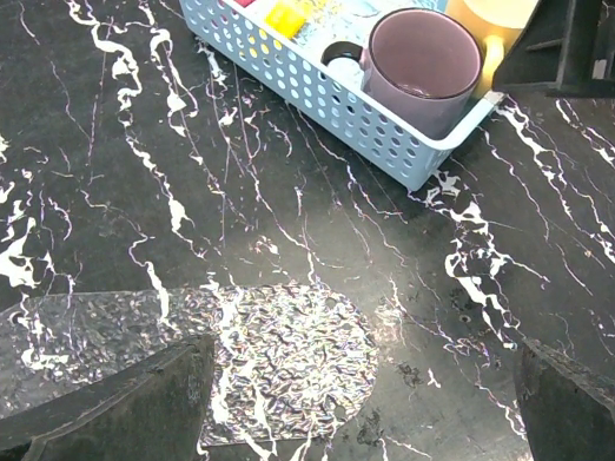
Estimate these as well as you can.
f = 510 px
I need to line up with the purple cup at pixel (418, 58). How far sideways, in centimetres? 3.9 cm to the right.
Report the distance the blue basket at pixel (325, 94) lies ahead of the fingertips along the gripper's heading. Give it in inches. 11.6 in.
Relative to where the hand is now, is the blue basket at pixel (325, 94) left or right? Left.
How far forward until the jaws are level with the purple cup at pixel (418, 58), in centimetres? 29.7 cm.
